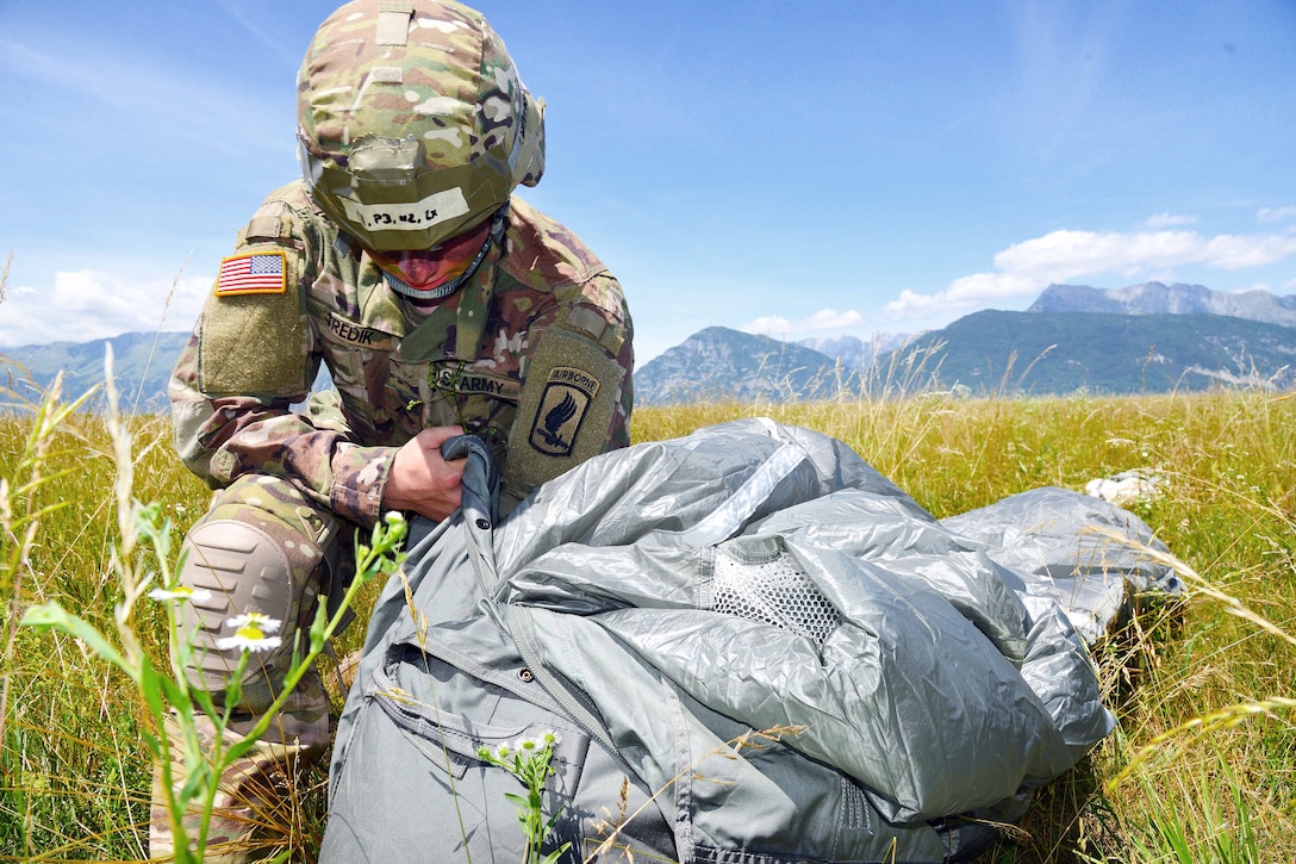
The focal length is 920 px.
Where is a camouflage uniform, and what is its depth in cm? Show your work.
Location: (386, 395)
Edges: (153, 820), (568, 234)
Span in the image = √((568 - 153)² + (820 - 234)²) = 718 px
Real span ≈ 87.6 cm
Distance from the camera = focal length × real span / span in the image = 920 × 87.6 / 718 = 112.2 cm
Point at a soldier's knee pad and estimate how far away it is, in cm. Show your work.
Location: (234, 595)
Edges: (231, 518), (247, 708)
Span in the image = √((247 - 231)² + (708 - 518)²) = 191 px
Real span ≈ 18.9 cm
Distance from the camera = focal length × real span / span in the image = 920 × 18.9 / 191 = 91.0 cm
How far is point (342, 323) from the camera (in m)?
1.115
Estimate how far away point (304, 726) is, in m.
0.955
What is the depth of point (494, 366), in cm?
119.2
